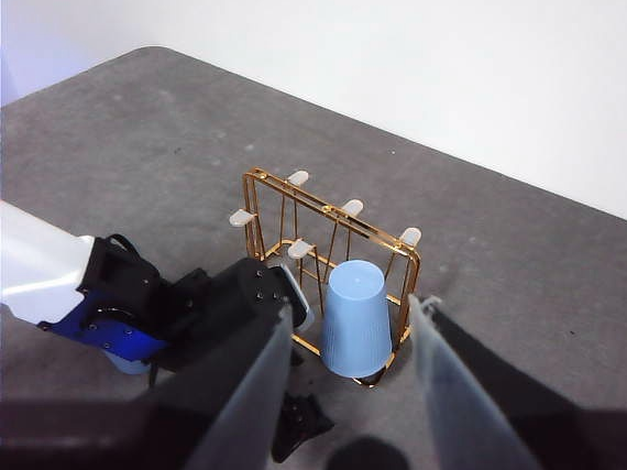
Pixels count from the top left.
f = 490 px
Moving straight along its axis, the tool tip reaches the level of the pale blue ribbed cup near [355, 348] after 31.1 centimetres.
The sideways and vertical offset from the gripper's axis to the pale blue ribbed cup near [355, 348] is 0.4 centimetres left and 24.0 centimetres down.
